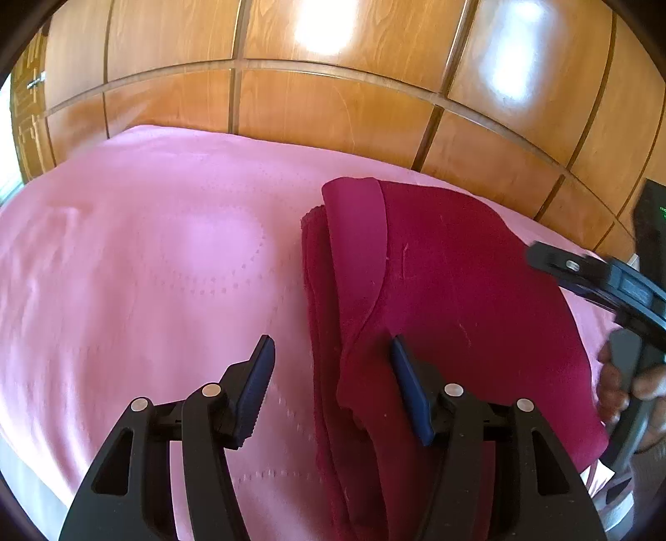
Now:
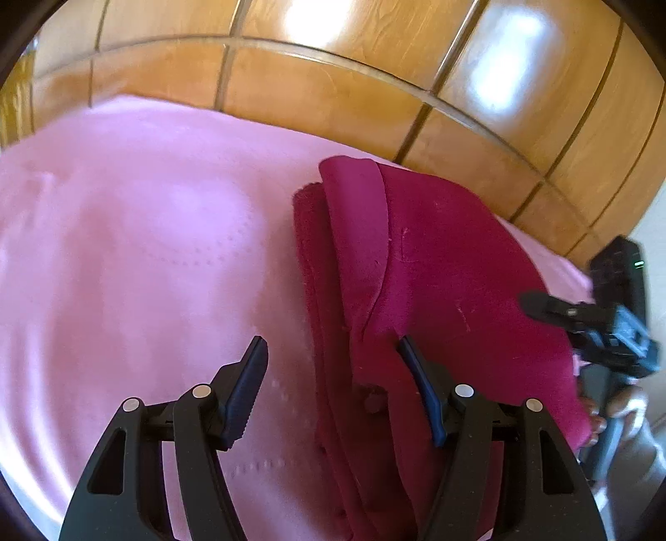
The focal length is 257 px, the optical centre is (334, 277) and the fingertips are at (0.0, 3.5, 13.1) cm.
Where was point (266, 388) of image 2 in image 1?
[272, 405]
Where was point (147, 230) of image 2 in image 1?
[167, 261]
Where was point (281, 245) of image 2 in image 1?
[291, 271]
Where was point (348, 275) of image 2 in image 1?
[343, 296]
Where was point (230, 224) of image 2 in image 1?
[243, 252]
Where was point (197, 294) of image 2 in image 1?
[213, 323]
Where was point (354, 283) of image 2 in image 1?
[348, 303]
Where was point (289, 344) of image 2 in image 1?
[296, 366]
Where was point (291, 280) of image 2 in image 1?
[299, 307]
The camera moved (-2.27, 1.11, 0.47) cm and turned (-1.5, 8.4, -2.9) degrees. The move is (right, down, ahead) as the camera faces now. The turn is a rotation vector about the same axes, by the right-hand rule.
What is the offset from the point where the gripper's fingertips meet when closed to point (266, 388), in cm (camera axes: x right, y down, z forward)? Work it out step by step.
Same point in image 1: (272, 405)
Lens distortion: significant, but it mostly cancels in the depth
Without the rotation = (272, 405) rotated by (1.5, -8.4, 2.9) degrees = (225, 398)
Disparity in x = 225 − 266 = -41 px
Pixels from centre = 225 − 334 = -109 px
Depth = (focal length × move right − pixels from centre × move ahead) / disparity = (257 × (-2.27) − (-109) × 0.47) / (-41) = (-583.39 − (-51.23)) / (-41) = -532.16 / (-41) = 13.0 cm
Right of the camera ≈ -3.8 cm
Down from the camera ≈ 6.2 cm
From the fingertips = (right, down, depth) − fingertips = (-3.8, 6.2, 13.0) − (0.0, 3.5, 13.1) = (-3.8, 2.7, -0.1) cm
Between the fingers? no
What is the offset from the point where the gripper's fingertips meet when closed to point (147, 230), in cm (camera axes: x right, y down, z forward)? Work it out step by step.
Same point in image 1: (167, 261)
Lens distortion: too large to triangulate
Depth by eye ≈ 15.9 cm
Right of the camera ≈ -14.6 cm
Down from the camera ≈ -3.7 cm
From the fingertips = (right, down, depth) − fingertips = (-14.6, -3.7, 15.9) − (0.0, 3.5, 13.1) = (-14.6, -7.2, 2.8) cm
Between the fingers? no
